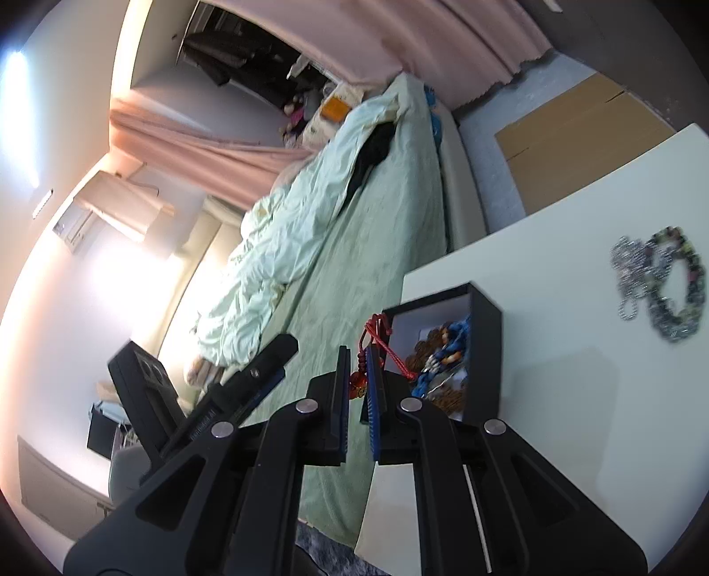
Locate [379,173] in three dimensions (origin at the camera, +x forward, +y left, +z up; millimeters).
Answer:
(682, -63, 294)

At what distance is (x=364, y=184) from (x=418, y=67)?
3.404 ft

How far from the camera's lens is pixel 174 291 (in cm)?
188.0

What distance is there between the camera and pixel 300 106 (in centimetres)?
215.7

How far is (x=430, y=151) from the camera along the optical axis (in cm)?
70.0

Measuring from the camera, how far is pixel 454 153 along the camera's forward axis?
2.829ft

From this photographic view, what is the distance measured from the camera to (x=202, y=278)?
2070mm

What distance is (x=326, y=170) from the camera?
1.028 m

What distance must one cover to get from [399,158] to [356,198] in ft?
0.509

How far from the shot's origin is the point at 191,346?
4.196 feet

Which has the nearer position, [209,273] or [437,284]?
[437,284]

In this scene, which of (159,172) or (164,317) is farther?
(159,172)

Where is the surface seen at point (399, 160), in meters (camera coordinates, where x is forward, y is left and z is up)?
(0.616, -0.108, 0.304)

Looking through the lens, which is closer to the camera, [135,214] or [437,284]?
[437,284]

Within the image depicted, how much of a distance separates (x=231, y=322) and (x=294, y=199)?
25.40 inches

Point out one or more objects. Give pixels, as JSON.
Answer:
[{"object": "dark bead bracelet", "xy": [685, 283]}, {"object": "red cord charm", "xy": [383, 343]}, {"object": "silver chain", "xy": [628, 274]}]

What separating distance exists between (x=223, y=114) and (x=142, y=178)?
1.074 meters

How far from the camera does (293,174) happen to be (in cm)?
159.7
